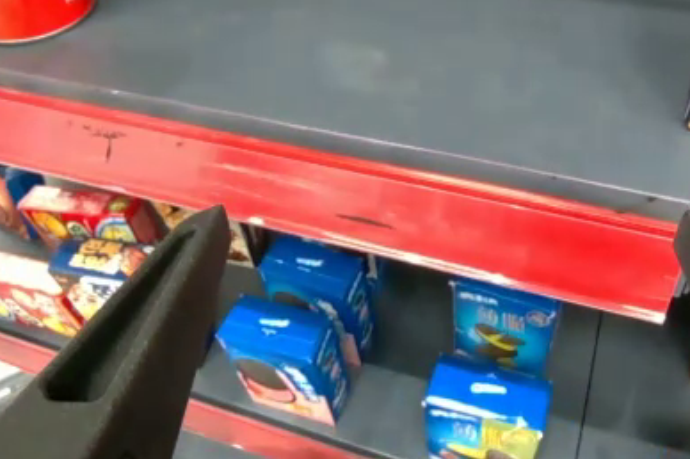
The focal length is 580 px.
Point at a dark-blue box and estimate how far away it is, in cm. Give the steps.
Location: (486, 402)
Opposite edges: (423, 403), (544, 434)
Size in pixels = √((544 − 423)² + (434 − 403)²) = 125 px
Real size ≈ 10.5 cm
Depth = focal length × real size / size in pixels = 580 × 10.5 / 125 = 48.7 cm
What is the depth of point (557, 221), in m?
0.23
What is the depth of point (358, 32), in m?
0.30
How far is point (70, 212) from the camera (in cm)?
67.1
